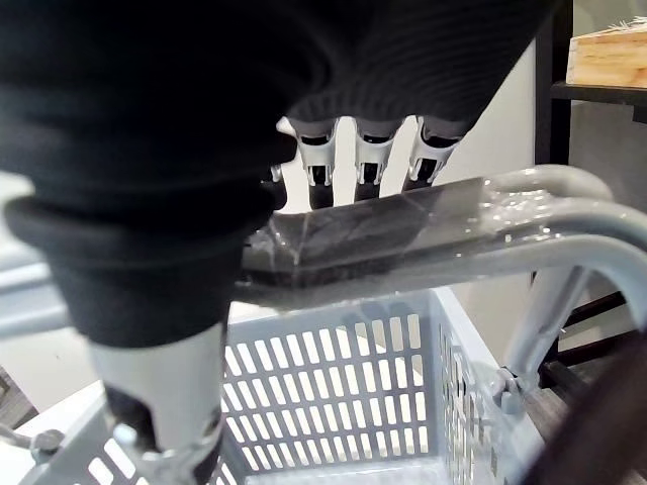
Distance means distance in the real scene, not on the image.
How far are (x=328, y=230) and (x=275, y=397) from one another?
0.854 feet

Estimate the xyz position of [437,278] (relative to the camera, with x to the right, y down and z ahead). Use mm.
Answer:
(34, 7, 86)

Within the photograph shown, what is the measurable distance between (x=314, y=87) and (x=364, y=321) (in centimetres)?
24.0

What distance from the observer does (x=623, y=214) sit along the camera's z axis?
0.065 m

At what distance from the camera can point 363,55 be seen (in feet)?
0.197

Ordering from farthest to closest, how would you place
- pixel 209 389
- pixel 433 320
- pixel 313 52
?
pixel 433 320
pixel 209 389
pixel 313 52

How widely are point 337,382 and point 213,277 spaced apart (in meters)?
0.276

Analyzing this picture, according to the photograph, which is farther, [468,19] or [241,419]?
[241,419]

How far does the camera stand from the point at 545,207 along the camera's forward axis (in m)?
0.078

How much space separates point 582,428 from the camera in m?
0.076

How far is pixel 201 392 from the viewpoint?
0.077 metres

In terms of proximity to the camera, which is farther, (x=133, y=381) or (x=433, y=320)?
(x=433, y=320)

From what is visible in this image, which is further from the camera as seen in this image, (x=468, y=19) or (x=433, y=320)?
(x=433, y=320)

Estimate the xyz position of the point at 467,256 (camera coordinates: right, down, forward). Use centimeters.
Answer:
(4.1, 0.0, 8.3)

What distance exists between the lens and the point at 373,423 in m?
0.309

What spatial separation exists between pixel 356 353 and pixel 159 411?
0.795 feet

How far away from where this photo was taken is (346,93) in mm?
75

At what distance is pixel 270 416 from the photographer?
306mm

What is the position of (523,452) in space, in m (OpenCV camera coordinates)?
(0.089, 0.085, 0.130)

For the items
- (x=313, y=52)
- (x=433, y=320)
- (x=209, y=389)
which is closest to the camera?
(x=313, y=52)

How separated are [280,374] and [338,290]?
0.778 ft

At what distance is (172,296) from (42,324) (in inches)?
2.30

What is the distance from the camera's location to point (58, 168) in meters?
0.049
